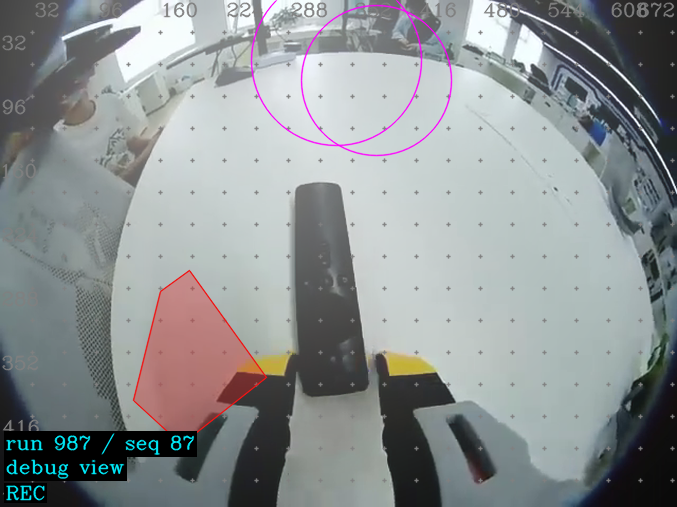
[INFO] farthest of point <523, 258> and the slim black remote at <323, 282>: point <523, 258>
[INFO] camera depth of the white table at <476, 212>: 18.3 cm
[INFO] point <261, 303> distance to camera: 14.6 cm
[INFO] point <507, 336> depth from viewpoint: 12.8 cm
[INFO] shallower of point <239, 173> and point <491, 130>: point <239, 173>
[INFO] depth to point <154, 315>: 13.7 cm
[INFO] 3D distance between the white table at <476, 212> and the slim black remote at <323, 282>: 16.3 cm
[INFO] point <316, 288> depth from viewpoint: 12.9 cm
